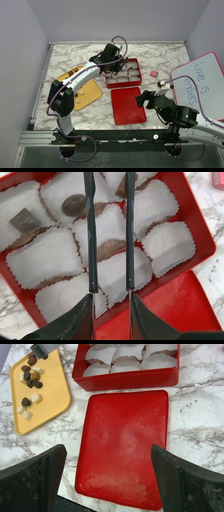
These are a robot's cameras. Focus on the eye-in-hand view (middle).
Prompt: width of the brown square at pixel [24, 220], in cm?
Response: 2.7

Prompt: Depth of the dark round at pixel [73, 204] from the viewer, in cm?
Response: 26.0

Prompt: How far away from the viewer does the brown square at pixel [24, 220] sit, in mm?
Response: 247

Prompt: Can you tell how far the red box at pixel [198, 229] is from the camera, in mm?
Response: 281

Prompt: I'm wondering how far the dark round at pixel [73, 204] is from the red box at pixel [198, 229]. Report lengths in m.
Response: 0.175

